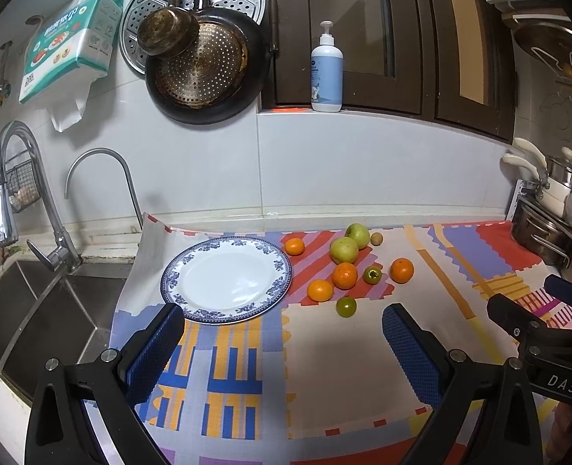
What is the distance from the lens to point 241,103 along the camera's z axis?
362mm

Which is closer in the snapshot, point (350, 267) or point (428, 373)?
point (428, 373)

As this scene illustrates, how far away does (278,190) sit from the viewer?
46.7 cm

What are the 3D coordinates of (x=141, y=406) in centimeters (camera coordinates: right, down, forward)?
(-16.3, 19.7, 18.1)

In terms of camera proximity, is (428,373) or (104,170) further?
(104,170)

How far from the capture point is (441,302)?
1.032 ft

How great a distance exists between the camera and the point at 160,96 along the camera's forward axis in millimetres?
323

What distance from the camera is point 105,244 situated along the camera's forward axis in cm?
48.2

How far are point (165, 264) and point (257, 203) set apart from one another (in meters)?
0.221

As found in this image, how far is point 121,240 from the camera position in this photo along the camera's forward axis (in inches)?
18.99

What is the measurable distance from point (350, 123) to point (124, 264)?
552 mm

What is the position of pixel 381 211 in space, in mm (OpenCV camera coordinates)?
(207, -47, 494)

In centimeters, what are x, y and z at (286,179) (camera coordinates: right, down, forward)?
(0.0, -10.3, 45.7)

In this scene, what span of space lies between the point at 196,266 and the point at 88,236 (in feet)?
1.234

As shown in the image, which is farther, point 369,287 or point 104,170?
point 104,170

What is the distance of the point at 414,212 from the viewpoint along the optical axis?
19.31 inches

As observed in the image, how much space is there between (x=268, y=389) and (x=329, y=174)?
0.382 meters

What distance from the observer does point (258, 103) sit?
1.299 ft

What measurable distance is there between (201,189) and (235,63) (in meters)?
0.256

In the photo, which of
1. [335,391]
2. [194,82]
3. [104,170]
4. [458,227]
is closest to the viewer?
[335,391]

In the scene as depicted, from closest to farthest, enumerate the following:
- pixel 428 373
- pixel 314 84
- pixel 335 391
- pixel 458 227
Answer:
1. pixel 428 373
2. pixel 335 391
3. pixel 314 84
4. pixel 458 227

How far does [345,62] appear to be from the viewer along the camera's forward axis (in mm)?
411

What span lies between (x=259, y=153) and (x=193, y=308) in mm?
293
